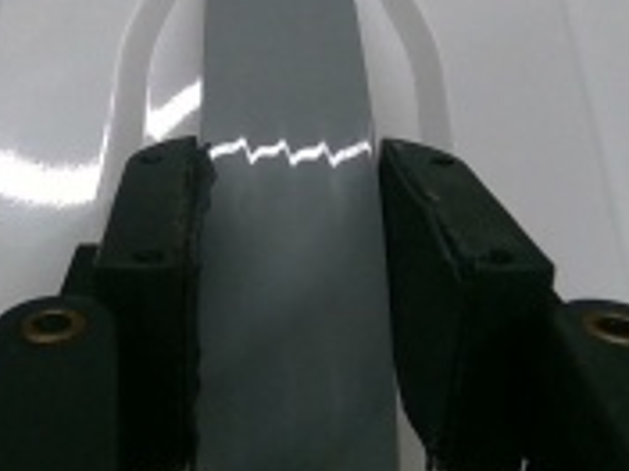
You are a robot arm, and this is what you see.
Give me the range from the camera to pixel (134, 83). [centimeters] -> Approximately 12.2 centimeters
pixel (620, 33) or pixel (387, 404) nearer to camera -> Pixel (387, 404)
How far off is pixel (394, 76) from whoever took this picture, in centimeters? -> Approximately 12.6 centimeters
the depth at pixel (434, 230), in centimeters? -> Approximately 8.1 centimeters
